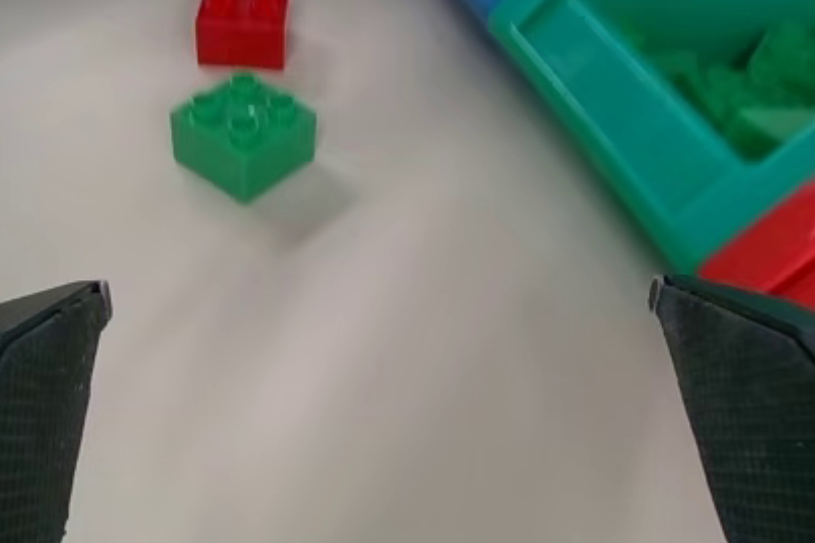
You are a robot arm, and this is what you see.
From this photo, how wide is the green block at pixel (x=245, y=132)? 41 mm
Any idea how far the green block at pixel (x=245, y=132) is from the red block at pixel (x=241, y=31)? 61 mm
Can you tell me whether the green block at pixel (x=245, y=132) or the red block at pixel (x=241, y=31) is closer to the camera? the green block
